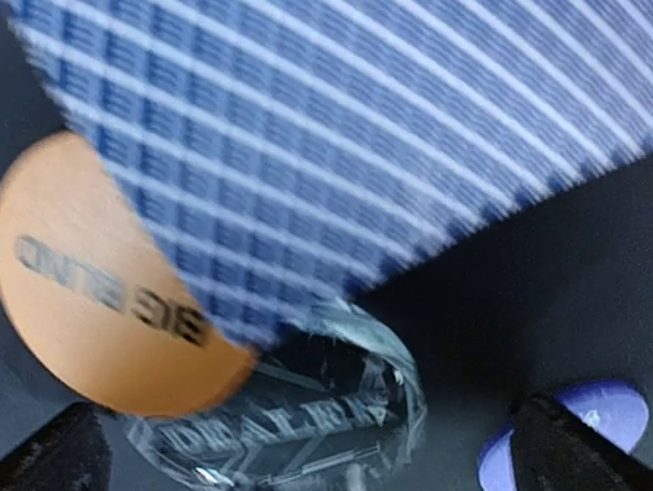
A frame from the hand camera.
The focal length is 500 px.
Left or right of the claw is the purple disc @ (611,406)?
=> right
